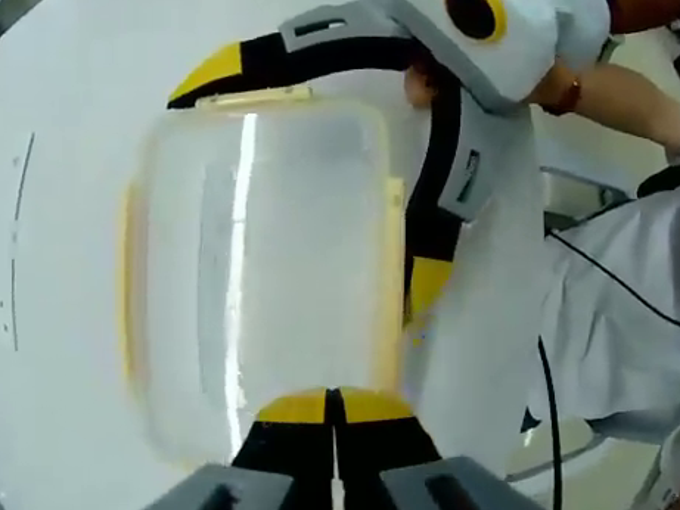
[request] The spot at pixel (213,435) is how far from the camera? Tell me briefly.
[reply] Estimated at 20.3 cm.
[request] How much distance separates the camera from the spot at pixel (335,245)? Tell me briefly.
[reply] About 20.7 cm.
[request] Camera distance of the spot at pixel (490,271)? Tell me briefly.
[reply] Maybe 20.0 cm.
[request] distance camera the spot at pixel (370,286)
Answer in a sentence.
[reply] The camera is 20.4 cm from the spot at pixel (370,286).
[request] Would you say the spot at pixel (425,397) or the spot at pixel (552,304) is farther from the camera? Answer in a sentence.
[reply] The farther one is the spot at pixel (552,304).
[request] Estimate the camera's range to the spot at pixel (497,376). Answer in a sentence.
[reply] The depth is 19.5 cm.
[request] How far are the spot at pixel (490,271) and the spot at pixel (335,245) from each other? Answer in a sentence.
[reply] It comes to 11.0 cm.
